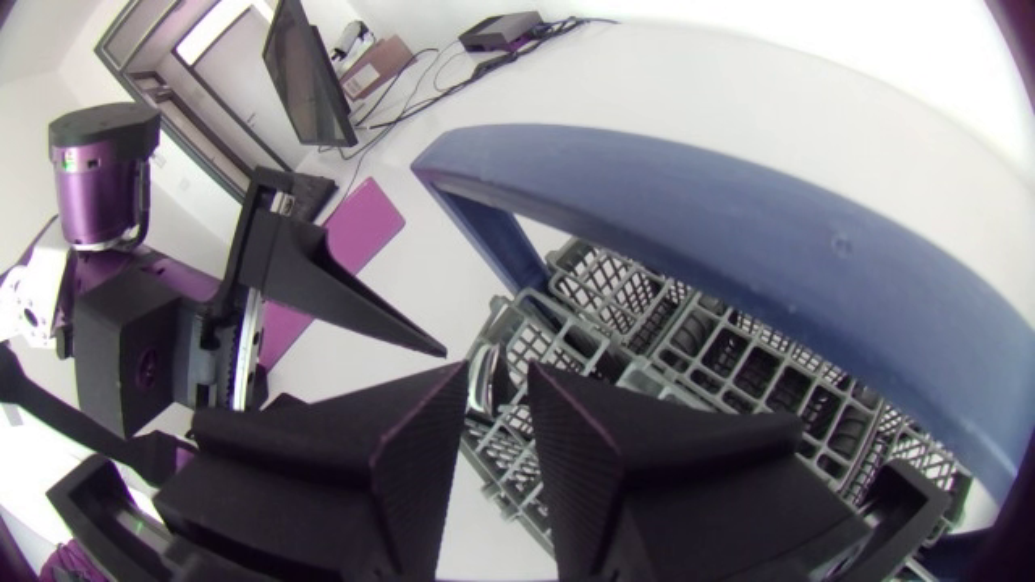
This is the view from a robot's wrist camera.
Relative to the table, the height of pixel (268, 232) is 0.216 meters.
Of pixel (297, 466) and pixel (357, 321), pixel (297, 466) is higher.
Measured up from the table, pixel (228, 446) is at 0.229 meters.
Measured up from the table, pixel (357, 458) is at 0.220 meters.
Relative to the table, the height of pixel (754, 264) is 0.219 meters.
